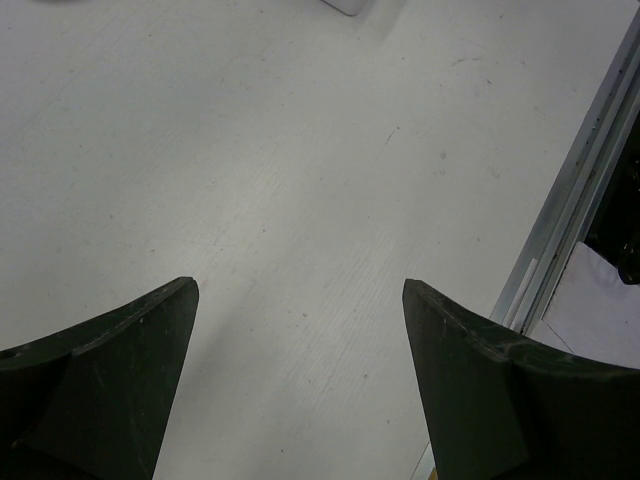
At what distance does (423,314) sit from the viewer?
0.405 feet

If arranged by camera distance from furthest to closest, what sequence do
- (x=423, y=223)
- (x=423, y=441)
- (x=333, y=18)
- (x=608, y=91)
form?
(x=608, y=91)
(x=333, y=18)
(x=423, y=223)
(x=423, y=441)

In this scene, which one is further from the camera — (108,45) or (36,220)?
(108,45)

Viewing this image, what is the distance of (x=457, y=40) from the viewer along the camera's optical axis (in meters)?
0.385

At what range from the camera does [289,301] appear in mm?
298

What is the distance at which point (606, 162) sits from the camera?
15.51 inches

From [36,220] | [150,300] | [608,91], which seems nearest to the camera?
[150,300]

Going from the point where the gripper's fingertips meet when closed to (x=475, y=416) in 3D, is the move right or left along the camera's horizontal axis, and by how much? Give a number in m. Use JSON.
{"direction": "right", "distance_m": 0.040}

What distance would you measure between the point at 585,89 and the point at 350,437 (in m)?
0.419

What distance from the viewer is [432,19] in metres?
0.384

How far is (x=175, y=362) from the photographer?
0.129 m

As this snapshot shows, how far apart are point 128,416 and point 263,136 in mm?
259

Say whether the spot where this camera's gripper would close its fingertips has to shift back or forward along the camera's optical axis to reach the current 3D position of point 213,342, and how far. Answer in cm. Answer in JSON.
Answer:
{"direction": "forward", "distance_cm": 13.1}

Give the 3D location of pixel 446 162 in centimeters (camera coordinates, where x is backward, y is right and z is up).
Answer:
(-35.3, 12.1, 7.3)

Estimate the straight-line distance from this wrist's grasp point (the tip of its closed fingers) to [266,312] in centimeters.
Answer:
15.0

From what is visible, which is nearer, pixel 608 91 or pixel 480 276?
pixel 480 276

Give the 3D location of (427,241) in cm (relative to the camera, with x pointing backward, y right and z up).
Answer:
(-33.3, 9.7, 0.2)

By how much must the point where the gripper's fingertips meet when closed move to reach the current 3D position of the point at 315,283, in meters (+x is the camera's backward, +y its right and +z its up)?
(-0.156, 0.008, -0.014)

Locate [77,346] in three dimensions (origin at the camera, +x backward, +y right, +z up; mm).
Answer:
(-82, -50, -22)

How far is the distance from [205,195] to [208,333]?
0.340 ft

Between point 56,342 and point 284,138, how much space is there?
26.5 cm

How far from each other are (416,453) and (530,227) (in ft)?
0.727

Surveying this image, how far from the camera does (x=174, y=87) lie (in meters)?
0.313

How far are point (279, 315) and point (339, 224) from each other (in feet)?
0.286

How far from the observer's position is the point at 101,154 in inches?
11.44

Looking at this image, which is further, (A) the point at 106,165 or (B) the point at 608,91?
(B) the point at 608,91

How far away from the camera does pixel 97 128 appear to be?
294 millimetres
